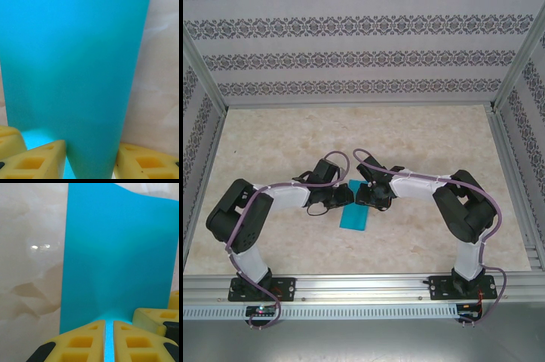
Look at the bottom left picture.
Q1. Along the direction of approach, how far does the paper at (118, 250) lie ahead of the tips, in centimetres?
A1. About 3.1 centimetres along the axis.

